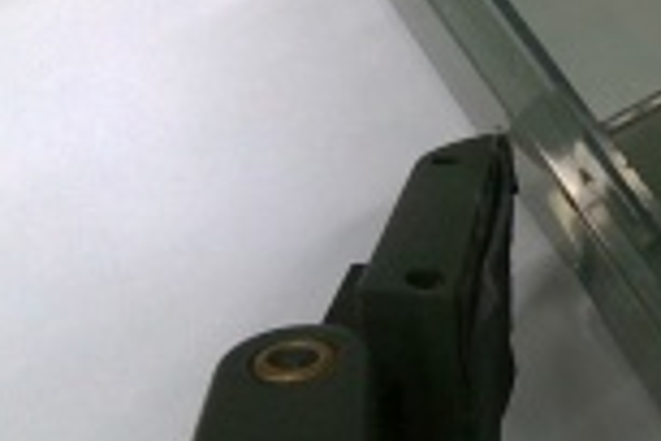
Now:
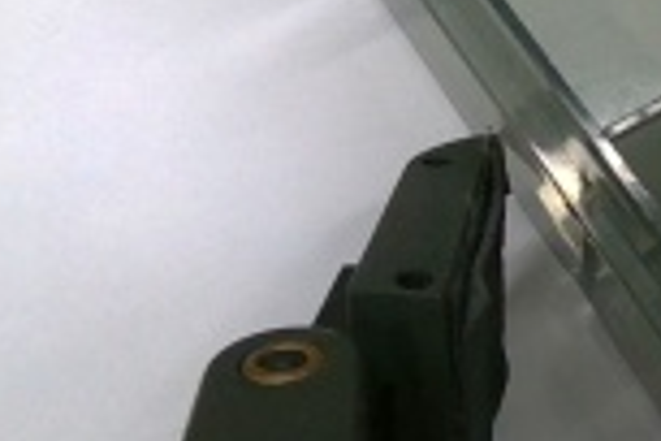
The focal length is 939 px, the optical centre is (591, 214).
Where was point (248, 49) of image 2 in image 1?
[258, 45]
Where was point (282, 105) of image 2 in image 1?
[292, 100]
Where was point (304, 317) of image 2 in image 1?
[314, 314]
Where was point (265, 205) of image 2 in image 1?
[274, 197]
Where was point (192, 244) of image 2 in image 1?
[202, 234]
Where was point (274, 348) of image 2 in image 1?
on the gripper
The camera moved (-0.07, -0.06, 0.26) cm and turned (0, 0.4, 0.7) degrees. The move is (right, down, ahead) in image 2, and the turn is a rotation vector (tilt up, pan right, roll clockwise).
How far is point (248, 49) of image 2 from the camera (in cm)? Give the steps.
Same point in image 1: (258, 45)
Lens distortion: small
Corrected for the turn = (258, 45) rotated by (0, -0.4, -0.7) degrees = (249, 49)
Shift in x = 249 − 248 = 1 px, too small to triangulate
Depth by eye ≈ 12.5 cm
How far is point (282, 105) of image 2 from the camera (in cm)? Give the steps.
Same point in image 1: (292, 100)
Lens distortion: small
Corrected for the turn = (292, 100) rotated by (0, -0.4, -0.7) degrees = (283, 103)
Shift in y = 103 − 105 = -2 px, too small to triangulate
Depth by eye ≈ 12.1 cm
